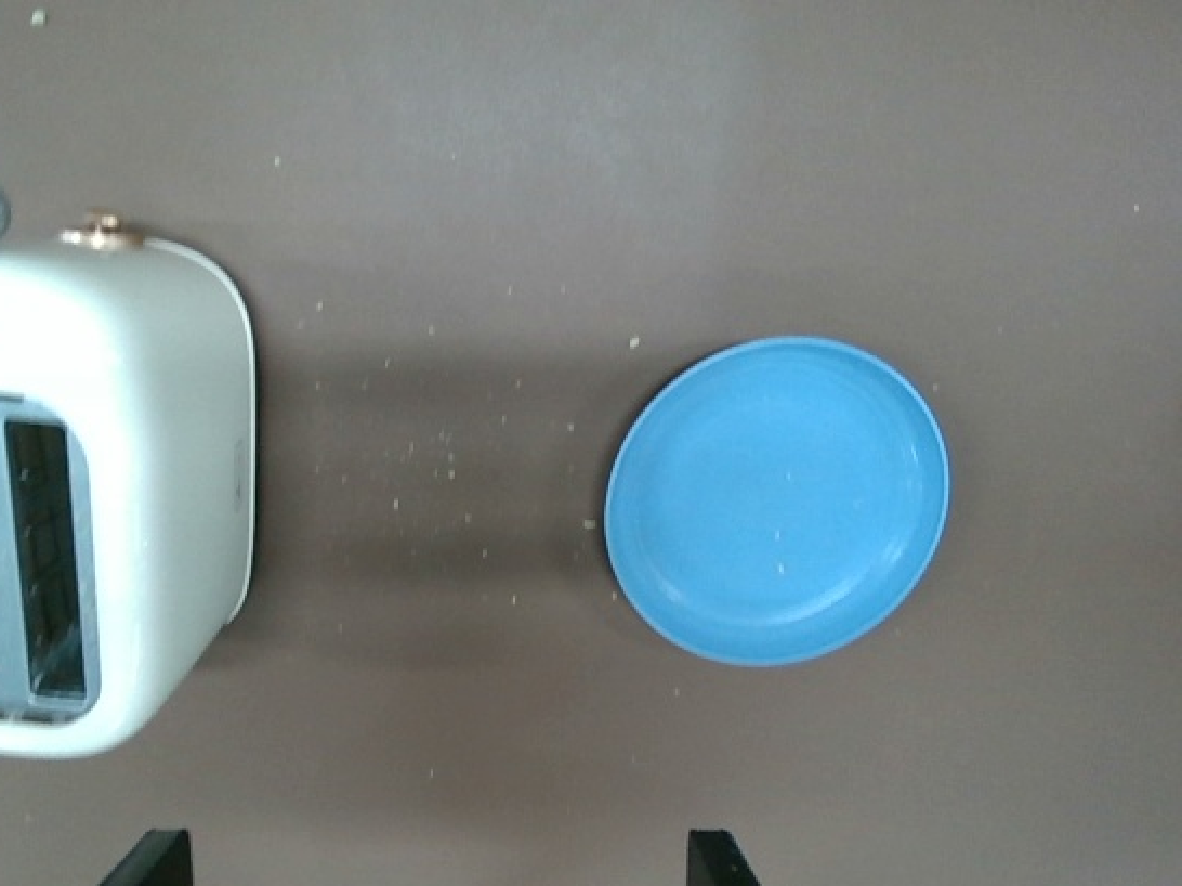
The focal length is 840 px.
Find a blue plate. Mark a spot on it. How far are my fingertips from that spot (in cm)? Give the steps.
Where the fingertips would meet: at (443, 846), depth ≈ 16.4 cm
Blue plate: at (780, 497), depth ≈ 49.9 cm
Ahead = object depth - fingertip depth = 49.9 - 16.4 = 33.5 cm
Right of the fingertips ≈ 18.0 cm
Down from the fingertips ≈ -8.2 cm
Total distance = √(ahead² + right² + down²) = √(33.5² + 18.0² + (-8.2)²) = 38.9 cm
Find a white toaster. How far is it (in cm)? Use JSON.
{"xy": [24, 510], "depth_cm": 35.0}
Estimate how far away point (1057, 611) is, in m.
0.53
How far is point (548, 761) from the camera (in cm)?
57.0
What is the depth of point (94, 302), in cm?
32.2
